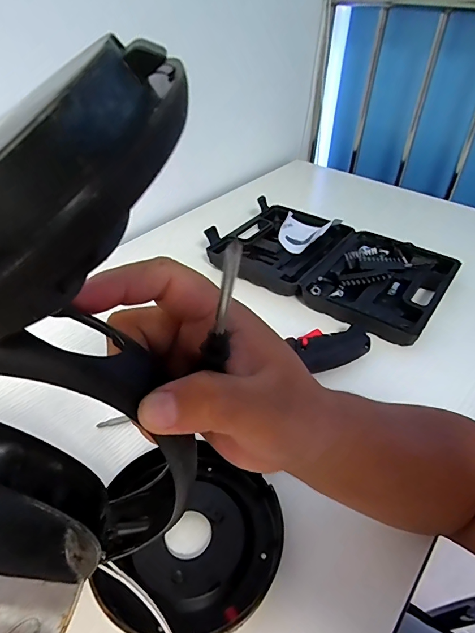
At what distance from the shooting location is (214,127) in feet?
4.32

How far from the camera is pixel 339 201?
3.674ft

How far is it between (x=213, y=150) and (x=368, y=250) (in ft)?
2.88

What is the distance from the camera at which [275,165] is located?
1263 millimetres

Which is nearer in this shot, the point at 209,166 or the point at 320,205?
the point at 320,205

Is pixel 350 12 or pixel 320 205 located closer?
pixel 350 12

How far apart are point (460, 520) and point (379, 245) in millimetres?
494

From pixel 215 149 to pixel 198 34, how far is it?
314 millimetres

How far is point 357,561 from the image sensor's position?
1.018ft

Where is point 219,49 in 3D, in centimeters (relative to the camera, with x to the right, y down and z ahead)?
(-5.3, -76.8, 119.7)

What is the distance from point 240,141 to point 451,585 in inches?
48.11

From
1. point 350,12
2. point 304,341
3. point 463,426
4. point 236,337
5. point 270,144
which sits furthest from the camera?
point 270,144

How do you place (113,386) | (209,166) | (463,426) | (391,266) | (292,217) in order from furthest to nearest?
(209,166) → (292,217) → (391,266) → (463,426) → (113,386)

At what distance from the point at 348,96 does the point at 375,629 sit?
3.609 feet

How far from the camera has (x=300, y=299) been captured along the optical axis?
23.31 inches

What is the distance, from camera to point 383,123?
1003 millimetres

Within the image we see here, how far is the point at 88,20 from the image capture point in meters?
1.32

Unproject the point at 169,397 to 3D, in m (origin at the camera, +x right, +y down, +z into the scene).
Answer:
(-0.024, 0.029, 0.142)

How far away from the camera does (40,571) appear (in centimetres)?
22.5

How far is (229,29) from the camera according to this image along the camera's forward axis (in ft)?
3.77

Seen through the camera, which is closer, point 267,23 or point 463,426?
point 463,426

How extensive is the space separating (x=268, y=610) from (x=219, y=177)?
1.32m

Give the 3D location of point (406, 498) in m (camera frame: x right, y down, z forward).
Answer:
(0.107, 0.115, 0.250)
